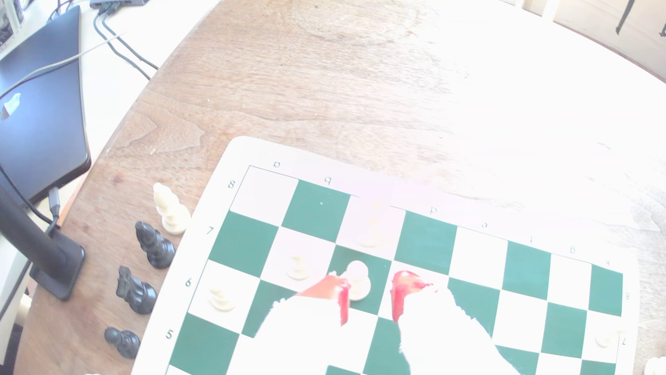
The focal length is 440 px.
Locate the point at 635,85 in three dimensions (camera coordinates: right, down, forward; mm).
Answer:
(357, -126, 384)

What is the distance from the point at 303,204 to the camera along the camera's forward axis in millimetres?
289

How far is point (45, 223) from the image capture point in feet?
0.900

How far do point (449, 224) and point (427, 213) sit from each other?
0.017 metres

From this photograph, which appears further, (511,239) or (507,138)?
(507,138)

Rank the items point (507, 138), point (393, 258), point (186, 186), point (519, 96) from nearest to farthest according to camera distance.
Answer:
1. point (393, 258)
2. point (186, 186)
3. point (507, 138)
4. point (519, 96)

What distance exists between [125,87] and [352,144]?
0.220 metres

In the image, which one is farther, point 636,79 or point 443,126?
point 636,79

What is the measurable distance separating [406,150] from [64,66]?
0.363m

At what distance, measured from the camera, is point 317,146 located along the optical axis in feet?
1.029

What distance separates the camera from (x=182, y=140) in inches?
12.37

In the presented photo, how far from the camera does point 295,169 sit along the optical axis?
30.2 cm

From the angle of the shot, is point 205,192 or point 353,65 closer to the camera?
point 205,192

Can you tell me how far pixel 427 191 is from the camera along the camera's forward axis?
297 mm

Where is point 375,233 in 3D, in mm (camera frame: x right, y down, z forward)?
(27, 30, 279)

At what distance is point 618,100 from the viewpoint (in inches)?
14.37

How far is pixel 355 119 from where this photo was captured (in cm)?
32.8

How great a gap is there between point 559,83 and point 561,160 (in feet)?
0.331

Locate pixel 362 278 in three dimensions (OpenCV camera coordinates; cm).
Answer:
(1.7, 5.4, 25.5)

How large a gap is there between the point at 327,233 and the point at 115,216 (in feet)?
0.510

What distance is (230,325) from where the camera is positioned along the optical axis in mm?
245

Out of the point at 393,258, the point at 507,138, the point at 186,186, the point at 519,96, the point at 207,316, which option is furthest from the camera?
the point at 519,96

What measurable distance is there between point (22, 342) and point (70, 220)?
11.5cm
